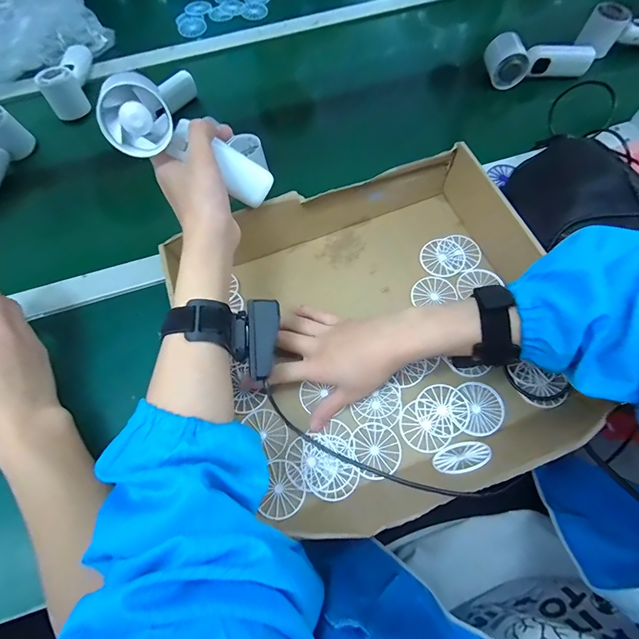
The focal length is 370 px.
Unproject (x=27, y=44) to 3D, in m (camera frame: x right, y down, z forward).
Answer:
(-0.501, -0.471, 0.628)

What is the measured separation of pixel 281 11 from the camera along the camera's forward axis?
810 mm

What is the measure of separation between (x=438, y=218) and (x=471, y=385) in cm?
21.7

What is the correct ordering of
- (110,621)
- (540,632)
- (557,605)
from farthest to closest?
(557,605)
(540,632)
(110,621)

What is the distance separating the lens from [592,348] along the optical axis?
0.845 ft

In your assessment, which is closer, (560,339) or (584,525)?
(560,339)

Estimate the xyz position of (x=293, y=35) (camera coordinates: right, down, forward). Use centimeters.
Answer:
(-4.7, -51.4, 66.3)

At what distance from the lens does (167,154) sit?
13.09 inches

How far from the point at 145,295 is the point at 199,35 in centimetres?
55.0

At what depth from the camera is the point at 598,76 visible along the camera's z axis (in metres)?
0.61

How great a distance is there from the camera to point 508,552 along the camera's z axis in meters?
0.38

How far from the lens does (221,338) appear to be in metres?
0.29

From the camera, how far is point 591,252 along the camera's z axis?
0.27 metres

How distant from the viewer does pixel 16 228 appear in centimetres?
53.6

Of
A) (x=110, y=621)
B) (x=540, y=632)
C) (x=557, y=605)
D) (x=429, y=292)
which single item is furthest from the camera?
(x=429, y=292)

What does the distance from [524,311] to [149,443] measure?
0.29m

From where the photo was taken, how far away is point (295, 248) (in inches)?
18.03

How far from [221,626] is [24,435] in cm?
24.9

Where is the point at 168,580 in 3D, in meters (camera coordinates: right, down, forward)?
(-0.076, 0.132, 0.185)

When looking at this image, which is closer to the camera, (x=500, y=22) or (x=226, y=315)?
(x=226, y=315)

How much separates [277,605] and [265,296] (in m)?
0.29

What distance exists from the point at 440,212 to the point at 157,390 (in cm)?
38.7

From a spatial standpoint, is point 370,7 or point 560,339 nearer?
point 560,339
